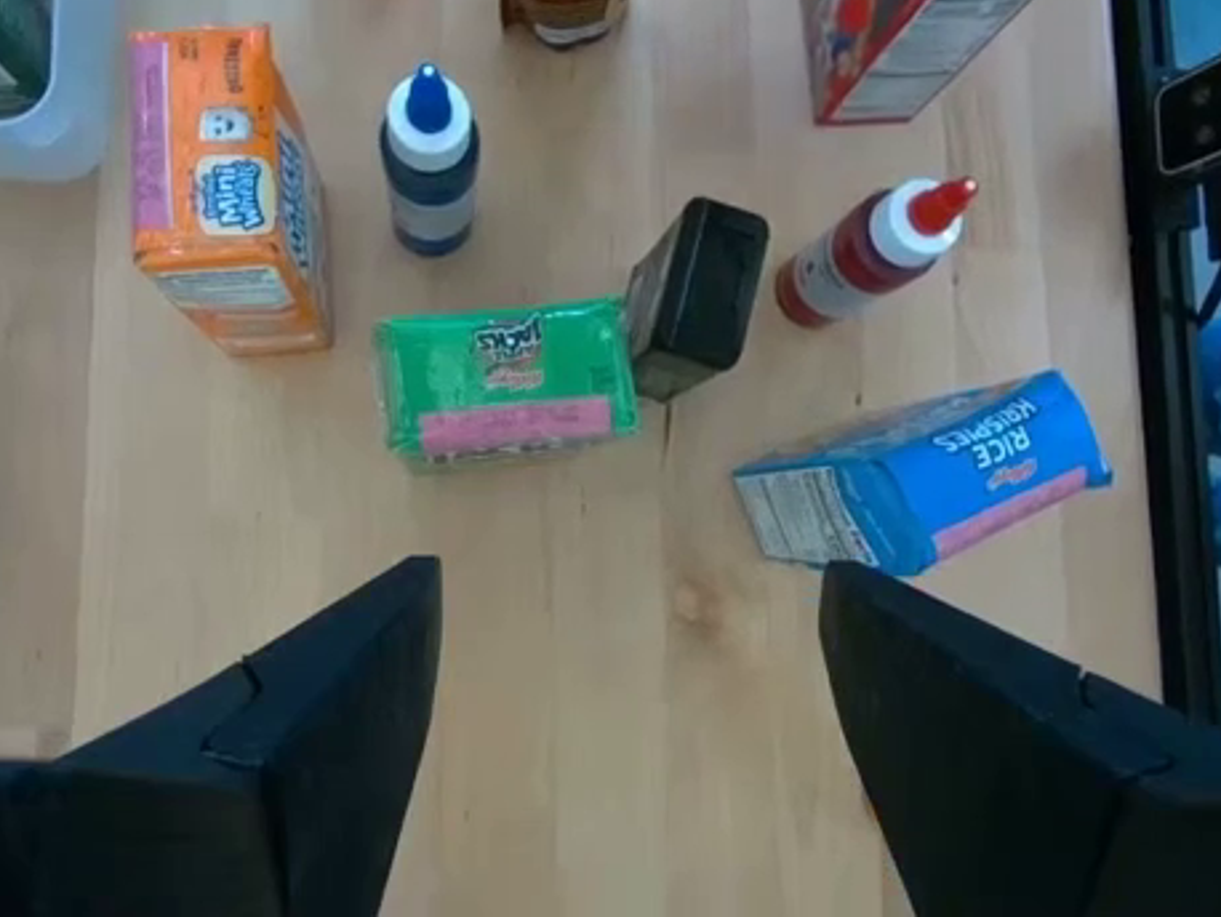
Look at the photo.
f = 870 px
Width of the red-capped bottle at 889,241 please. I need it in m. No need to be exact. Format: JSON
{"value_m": 0.03}

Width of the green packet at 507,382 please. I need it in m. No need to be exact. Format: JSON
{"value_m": 0.04}

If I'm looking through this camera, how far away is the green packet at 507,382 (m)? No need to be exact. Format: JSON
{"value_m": 0.24}

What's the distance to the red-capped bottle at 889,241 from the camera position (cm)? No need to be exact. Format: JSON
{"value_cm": 30}

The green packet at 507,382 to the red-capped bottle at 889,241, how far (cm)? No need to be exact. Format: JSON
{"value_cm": 15}

